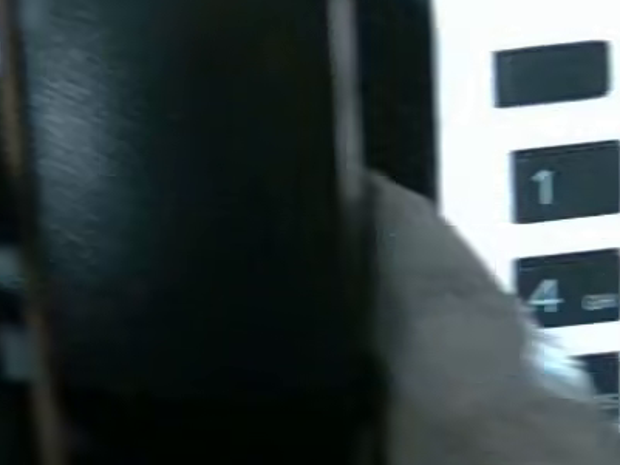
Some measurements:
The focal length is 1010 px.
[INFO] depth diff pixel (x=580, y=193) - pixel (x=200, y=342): 6.5 cm
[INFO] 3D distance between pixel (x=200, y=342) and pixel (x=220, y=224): 1.1 cm
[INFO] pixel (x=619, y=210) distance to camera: 15.9 cm
